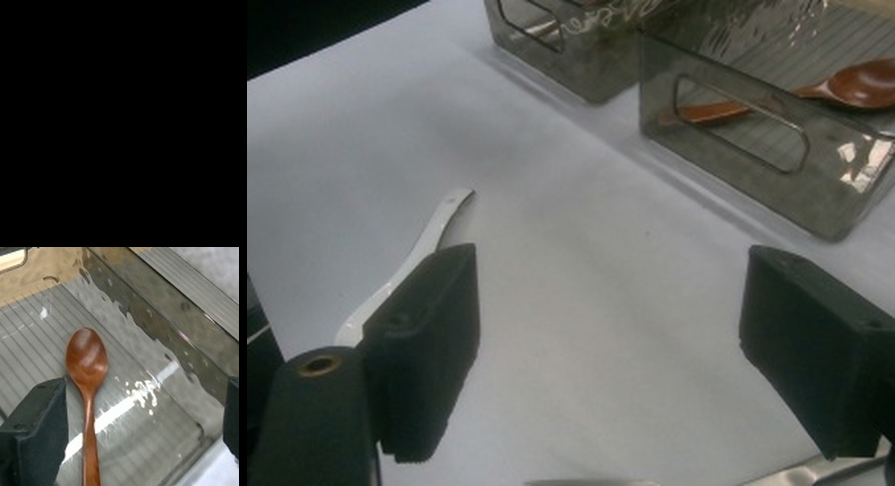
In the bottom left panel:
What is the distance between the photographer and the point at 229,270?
38.6 centimetres

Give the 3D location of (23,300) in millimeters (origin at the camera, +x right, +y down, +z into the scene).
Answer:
(-107, -73, 324)

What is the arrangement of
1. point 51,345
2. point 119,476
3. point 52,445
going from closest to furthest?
point 52,445 → point 119,476 → point 51,345

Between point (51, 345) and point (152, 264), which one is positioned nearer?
point (51, 345)

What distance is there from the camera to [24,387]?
26.6cm

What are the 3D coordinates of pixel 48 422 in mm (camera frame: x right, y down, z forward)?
(-20, 15, 79)

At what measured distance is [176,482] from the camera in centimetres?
23.9

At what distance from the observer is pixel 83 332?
0.944ft

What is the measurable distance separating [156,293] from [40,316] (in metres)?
0.13

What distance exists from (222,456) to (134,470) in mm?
91

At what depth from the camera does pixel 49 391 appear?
0.09 metres

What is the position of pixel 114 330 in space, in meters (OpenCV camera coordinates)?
(-0.006, -0.039, 0.316)

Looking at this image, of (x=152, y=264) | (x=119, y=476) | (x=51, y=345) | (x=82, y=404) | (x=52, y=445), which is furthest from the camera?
(x=152, y=264)

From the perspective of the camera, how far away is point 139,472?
24.5 centimetres

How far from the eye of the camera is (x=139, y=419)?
0.894 feet

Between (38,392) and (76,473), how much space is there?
16.4 centimetres

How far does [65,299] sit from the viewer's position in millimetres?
337

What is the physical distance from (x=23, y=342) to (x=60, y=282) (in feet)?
0.33

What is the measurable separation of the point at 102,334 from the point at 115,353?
28 mm

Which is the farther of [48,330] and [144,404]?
[48,330]

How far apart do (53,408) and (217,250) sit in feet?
1.23

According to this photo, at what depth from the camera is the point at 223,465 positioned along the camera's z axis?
266mm

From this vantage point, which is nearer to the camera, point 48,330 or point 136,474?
point 136,474
